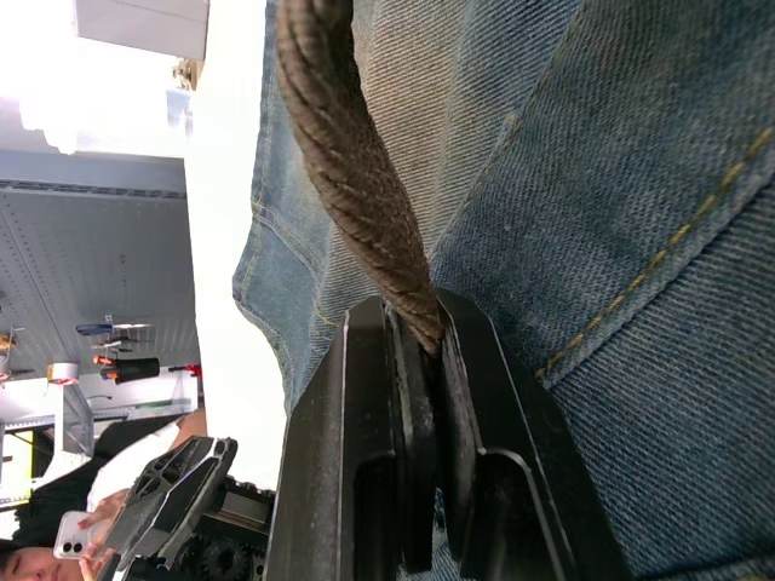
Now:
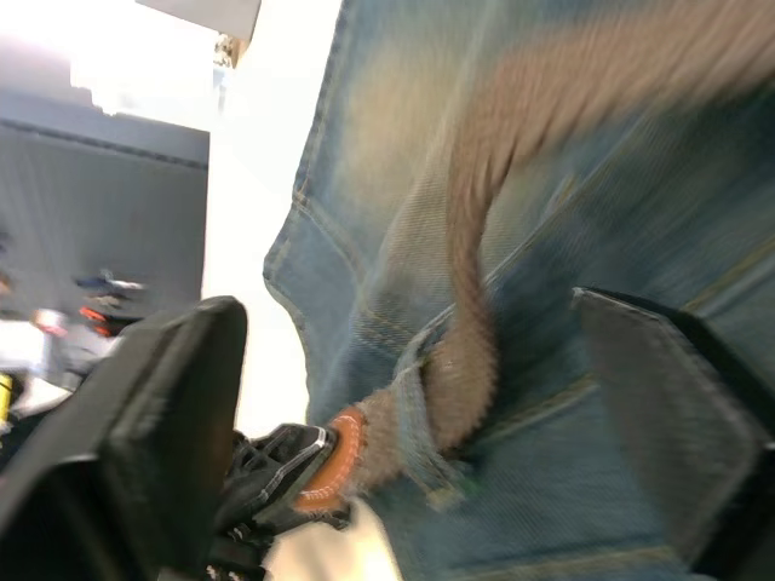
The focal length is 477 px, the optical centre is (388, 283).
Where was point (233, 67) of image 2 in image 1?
[193, 89]
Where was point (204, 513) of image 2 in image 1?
on the gripper
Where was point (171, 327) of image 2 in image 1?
on the gripper
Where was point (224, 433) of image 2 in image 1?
on the gripper
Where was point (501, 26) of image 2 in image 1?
out of view
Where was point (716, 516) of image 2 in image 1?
on the gripper
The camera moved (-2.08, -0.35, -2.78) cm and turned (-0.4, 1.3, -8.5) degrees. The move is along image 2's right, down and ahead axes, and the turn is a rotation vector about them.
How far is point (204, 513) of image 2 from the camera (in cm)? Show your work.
Same point in image 1: it moves with the camera, so can't triangulate
Depth ~ 7.1 cm
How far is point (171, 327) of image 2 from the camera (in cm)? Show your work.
Same point in image 1: it moves with the camera, so can't triangulate
Depth ~ 7.6 cm
